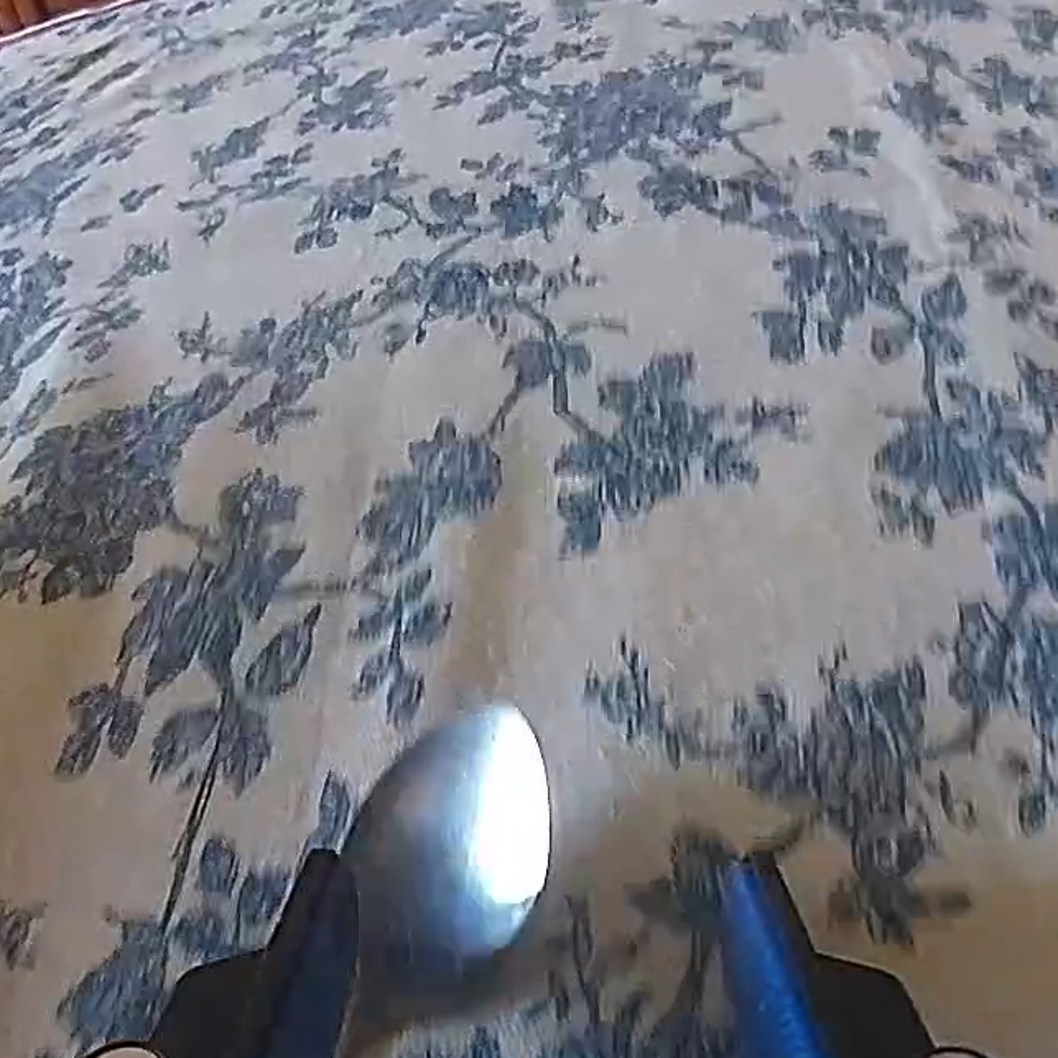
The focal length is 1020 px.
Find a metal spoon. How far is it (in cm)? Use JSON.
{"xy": [448, 848], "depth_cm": 12.5}
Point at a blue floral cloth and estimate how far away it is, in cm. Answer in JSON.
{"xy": [969, 440], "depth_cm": 17.6}
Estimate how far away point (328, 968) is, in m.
0.098
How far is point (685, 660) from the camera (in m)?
0.154
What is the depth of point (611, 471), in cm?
18.2
